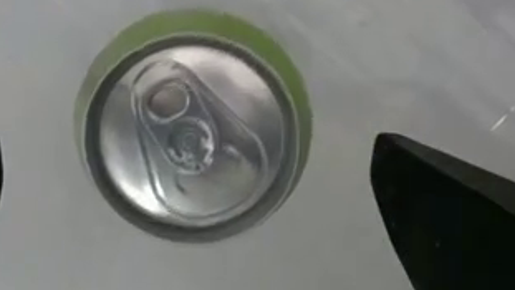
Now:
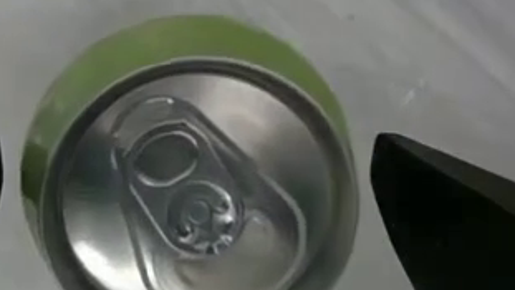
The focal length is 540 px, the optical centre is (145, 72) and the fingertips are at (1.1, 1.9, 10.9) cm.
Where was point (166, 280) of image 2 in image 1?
[168, 190]
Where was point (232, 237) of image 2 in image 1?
[212, 159]
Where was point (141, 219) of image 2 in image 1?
[151, 144]
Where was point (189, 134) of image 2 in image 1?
[184, 86]
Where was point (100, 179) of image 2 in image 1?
[123, 116]
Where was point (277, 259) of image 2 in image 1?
[246, 180]
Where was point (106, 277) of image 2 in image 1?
[128, 186]
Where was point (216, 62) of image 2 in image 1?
[206, 37]
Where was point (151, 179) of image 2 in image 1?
[157, 116]
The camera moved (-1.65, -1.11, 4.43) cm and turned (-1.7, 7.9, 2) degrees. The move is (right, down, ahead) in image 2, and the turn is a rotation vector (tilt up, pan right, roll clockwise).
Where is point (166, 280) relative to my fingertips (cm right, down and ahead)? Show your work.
Match in image 1: (168, 190)
Lens distortion: small
With the camera's turn undone = (168, 190) rotated by (1.7, -7.9, -2) degrees = (97, 174)
Disparity in y = 174 - 280 = -106 px
Pixels from centre = 174 - 72 = 102 px
Depth = (focal length × move down - pixels from centre × move ahead) / disparity = (540 × (-1.11) - 102 × 4.43) / (-106) = (-599.4 - 451.86) / (-106) = -1051.26 / (-106) = 9.9 cm
Right of the camera = (x - centre x) × depth / focal length = (166 - 145) × 9.9 / 540 = 0.4 cm
Down from the camera = (y - centre y) × depth / focal length = (280 - 72) × 9.9 / 540 = 3.8 cm
Offset = (right, down, depth) - fingertips = (0.4, 3.8, 9.9) - (1.1, 1.9, 10.9) = (-0.7, 1.9, -1.0) cm
Would closing now pinch that exact spot? maybe
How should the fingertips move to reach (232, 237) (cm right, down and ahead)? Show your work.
Match in image 1: (212, 159)
Lens distortion: small
With the camera's turn undone = (212, 159) rotated by (1.7, -7.9, -2) degrees = (140, 141)
Disparity in y = 141 - 237 = -96 px
Pixels from centre = 141 - 72 = 69 px
Depth = (focal length × move down - pixels from centre × move ahead) / disparity = (540 × (-1.11) - 69 × 4.43) / (-96) = (-599.4 - 305.67) / (-96) = -905.07 / (-96) = 9.4 cm
Right of the camera = (x - centre x) × depth / focal length = (232 - 145) × 9.4 / 540 = 1.5 cm
Down from the camera = (y - centre y) × depth / focal length = (237 - 72) × 9.4 / 540 = 2.9 cm
Offset = (right, down, depth) - fingertips = (1.5, 2.9, 9.4) - (1.1, 1.9, 10.9) = (0.4, 1.0, -1.5) cm
Would closing now pinch that exact spot? yes
